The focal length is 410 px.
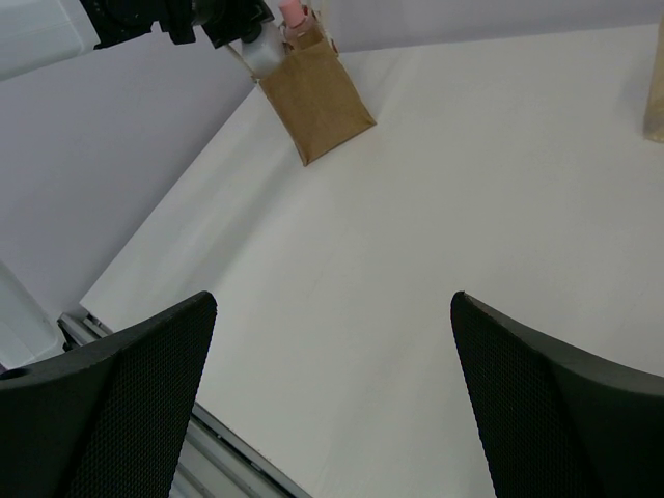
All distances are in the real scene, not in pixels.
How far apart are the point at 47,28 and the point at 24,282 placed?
52.9 centimetres

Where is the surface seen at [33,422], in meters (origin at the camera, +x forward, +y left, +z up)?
(0.062, 0.047, -0.026)

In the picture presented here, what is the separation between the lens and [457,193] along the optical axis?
50.9 centimetres

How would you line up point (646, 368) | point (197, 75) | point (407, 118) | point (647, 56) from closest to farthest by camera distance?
point (646, 368)
point (647, 56)
point (407, 118)
point (197, 75)

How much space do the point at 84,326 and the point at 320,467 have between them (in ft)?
1.767

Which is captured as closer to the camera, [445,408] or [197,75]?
[445,408]

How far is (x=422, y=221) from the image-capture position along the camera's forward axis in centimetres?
50.8

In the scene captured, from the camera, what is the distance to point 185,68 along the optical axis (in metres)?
0.841

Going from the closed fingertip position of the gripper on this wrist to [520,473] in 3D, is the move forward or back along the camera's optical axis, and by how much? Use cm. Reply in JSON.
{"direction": "back", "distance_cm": 5.6}

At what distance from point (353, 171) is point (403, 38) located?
338 millimetres

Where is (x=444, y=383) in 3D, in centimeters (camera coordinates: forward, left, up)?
(38.8, -10.3, -12.5)

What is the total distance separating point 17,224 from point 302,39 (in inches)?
22.26

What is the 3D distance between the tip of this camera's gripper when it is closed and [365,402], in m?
0.296

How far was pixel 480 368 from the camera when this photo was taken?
0.392 feet

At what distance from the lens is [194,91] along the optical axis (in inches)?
34.22

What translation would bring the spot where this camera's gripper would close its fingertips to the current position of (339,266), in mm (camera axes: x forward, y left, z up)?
(377, -5, 0)

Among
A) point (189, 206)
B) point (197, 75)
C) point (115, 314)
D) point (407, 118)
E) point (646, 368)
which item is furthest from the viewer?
point (197, 75)

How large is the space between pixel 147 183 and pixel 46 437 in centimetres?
86.4

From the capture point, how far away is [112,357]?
0.086 metres

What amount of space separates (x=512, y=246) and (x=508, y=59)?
339mm

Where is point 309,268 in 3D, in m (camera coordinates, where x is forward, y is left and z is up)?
(0.547, 0.037, -0.020)

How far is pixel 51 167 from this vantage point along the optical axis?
699 mm

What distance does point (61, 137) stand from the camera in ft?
2.294

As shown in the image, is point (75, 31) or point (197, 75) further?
point (197, 75)

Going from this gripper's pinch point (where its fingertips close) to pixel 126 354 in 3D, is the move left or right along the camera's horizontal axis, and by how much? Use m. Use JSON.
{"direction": "left", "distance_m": 0.046}

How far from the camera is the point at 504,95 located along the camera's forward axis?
0.567 meters

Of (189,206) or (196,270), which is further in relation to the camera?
(189,206)
